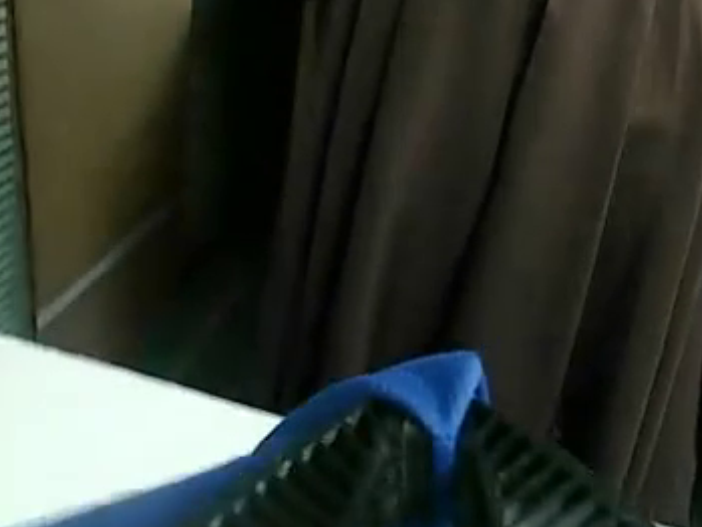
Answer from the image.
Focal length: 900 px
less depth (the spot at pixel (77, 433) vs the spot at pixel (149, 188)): spot at pixel (77, 433)
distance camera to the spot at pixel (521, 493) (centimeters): 10.8
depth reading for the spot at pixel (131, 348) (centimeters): 196.6
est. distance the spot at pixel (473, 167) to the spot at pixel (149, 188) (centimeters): 105.9
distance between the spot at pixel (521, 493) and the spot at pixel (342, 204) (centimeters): 90.1
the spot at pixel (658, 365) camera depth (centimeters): 99.7
